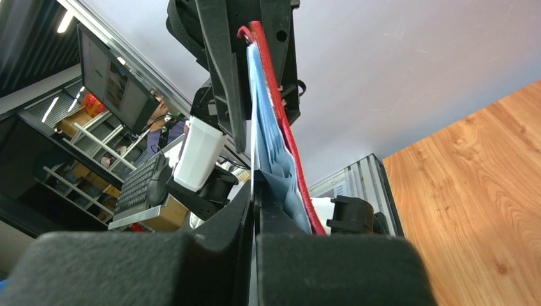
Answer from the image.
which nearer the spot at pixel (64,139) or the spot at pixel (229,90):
the spot at pixel (229,90)
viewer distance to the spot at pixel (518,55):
556 mm
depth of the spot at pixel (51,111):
3846 mm
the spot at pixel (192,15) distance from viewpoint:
275 mm
